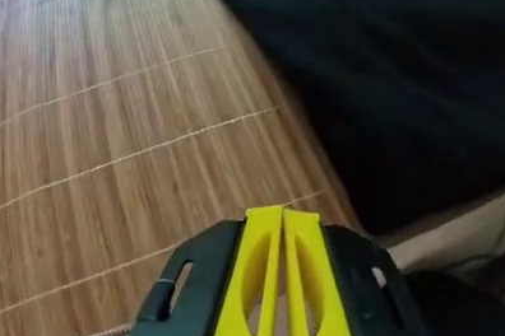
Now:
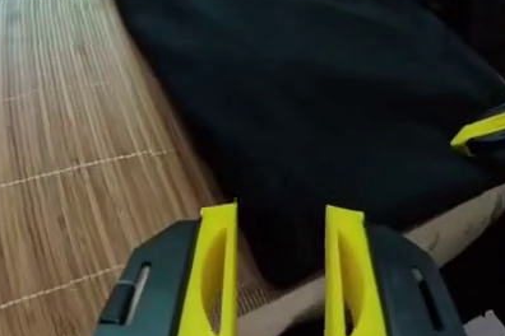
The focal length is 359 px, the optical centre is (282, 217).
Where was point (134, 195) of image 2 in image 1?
[240, 157]
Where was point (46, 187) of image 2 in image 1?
[159, 157]
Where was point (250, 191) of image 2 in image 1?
[354, 143]
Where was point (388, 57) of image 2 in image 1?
out of view
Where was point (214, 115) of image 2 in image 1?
[312, 74]
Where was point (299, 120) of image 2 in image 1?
[400, 70]
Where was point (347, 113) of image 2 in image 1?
[452, 59]
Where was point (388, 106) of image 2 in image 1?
[498, 47]
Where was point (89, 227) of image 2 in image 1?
[200, 190]
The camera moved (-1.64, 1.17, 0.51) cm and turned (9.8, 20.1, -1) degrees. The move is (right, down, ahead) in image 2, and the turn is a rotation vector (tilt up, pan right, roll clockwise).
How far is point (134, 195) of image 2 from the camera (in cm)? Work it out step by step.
In image 1: (240, 157)
Lens distortion: too large to triangulate
Depth by eye ≈ 20.8 cm
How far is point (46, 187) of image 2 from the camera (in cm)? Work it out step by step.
In image 1: (159, 157)
Lens distortion: too large to triangulate
Depth by eye ≈ 18.5 cm
